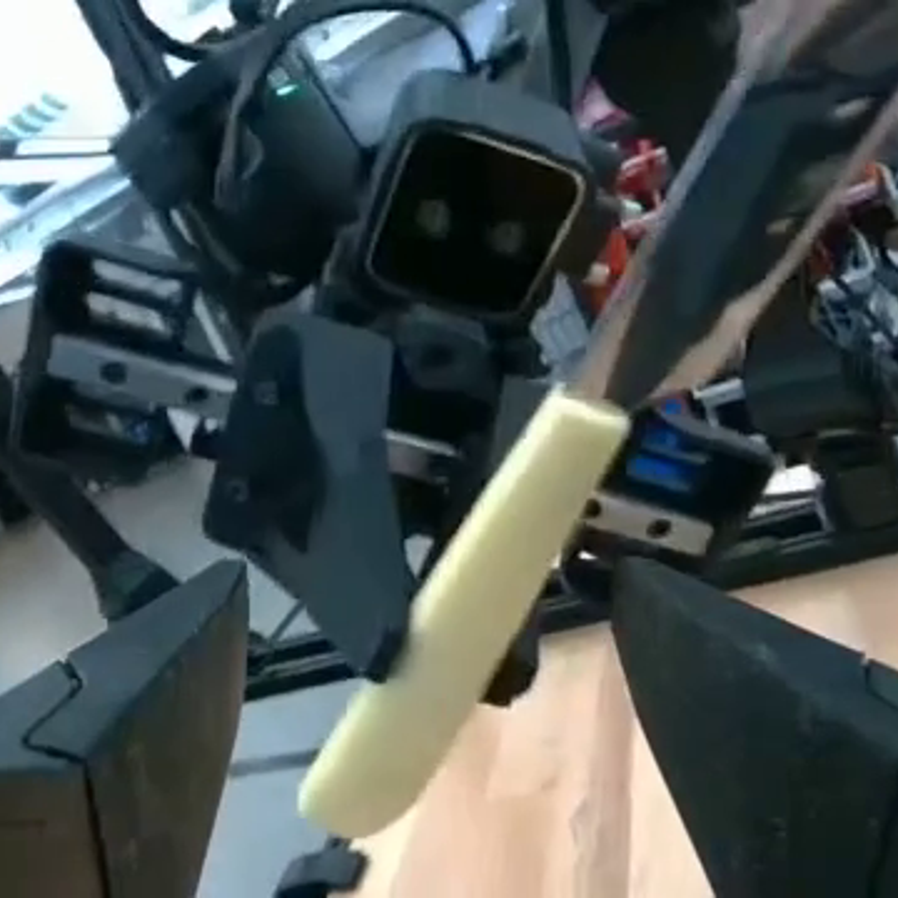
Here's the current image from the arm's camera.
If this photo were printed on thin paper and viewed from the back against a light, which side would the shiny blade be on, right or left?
left

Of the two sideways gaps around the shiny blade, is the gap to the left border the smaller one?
no

